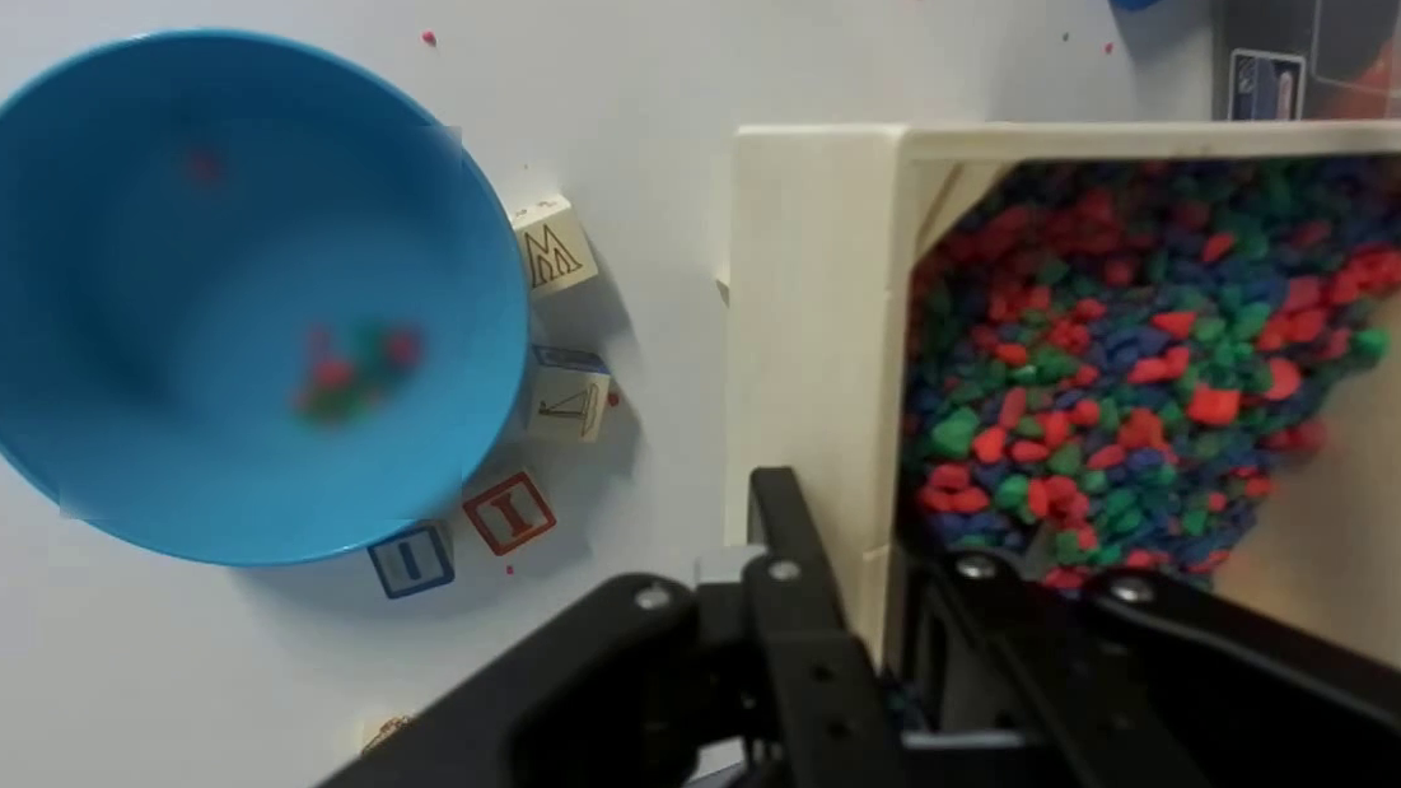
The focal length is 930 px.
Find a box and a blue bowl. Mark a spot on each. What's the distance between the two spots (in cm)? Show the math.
Box: pixel (816, 261), depth ≈ 15.2 cm
Blue bowl: pixel (113, 261), depth ≈ 33.6 cm
Offset across the image ≈ 22.5 cm
Depth offset = 33.6 - 15.2 = 18.4 cm
Total distance = √(offset across the image² + depth offset²) = √(22.5² + 18.4²) = 29.1 cm
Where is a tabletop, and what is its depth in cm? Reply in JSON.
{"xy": [37, 719], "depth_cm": 40.2}
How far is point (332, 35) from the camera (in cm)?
33.2
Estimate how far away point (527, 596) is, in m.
0.435
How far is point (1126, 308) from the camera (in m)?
0.179
